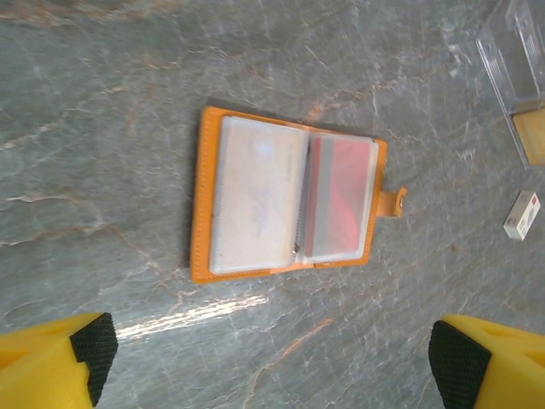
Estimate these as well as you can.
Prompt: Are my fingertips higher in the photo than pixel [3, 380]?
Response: yes

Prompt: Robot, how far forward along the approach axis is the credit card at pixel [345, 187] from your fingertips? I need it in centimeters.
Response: around 16.4 cm

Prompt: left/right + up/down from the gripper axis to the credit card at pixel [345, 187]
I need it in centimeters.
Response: right: 5.4 cm / down: 2.6 cm

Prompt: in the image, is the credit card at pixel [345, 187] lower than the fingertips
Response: no

